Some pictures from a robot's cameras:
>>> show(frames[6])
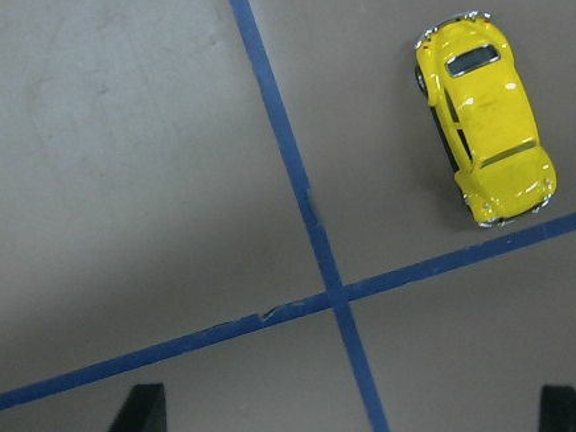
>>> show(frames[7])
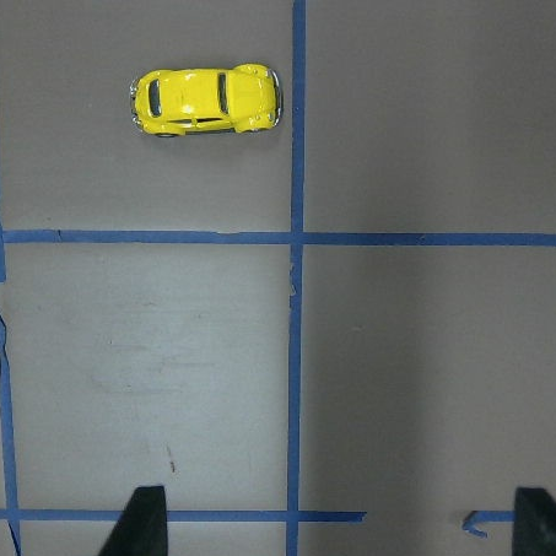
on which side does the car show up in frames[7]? Left
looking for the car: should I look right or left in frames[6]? Right
